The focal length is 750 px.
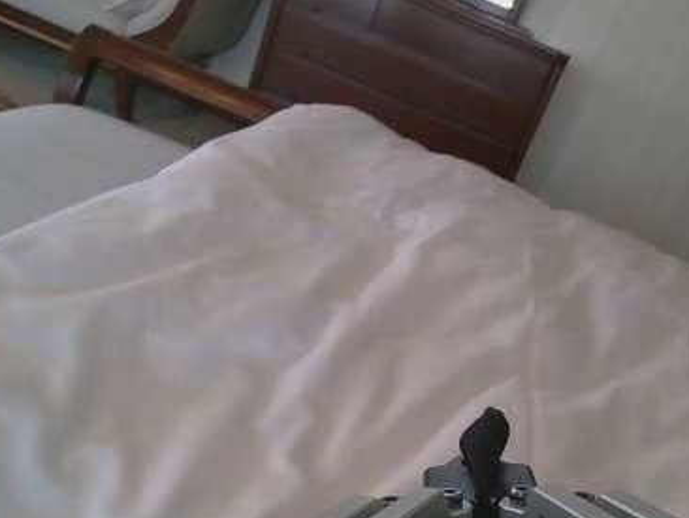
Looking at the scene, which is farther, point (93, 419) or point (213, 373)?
point (213, 373)

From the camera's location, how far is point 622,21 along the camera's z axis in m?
3.173

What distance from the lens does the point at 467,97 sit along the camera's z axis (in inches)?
115.86

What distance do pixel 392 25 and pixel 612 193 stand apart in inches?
51.25

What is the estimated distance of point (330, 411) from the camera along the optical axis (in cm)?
56.4

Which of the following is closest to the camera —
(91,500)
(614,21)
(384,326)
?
(91,500)

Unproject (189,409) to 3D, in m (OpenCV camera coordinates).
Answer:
(-0.104, 0.102, 0.512)

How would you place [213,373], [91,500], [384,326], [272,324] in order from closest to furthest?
[91,500], [213,373], [272,324], [384,326]

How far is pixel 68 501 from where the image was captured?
40.5 cm

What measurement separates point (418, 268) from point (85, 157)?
732 millimetres

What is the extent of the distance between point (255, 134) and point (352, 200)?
186mm

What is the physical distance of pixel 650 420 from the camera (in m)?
0.727

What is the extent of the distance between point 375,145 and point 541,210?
34.7 centimetres

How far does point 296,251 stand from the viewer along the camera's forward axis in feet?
2.652

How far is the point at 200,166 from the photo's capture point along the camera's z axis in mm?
897

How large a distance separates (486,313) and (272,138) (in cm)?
48.8

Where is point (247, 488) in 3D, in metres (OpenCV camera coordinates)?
(-0.059, 0.141, 0.457)

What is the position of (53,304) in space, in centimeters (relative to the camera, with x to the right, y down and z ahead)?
(-20.0, 3.2, 54.0)

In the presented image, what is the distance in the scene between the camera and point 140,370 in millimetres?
529

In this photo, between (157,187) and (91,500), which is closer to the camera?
(91,500)

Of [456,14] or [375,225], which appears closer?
[375,225]

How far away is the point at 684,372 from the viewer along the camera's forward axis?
2.912ft

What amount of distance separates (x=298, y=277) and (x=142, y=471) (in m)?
0.333
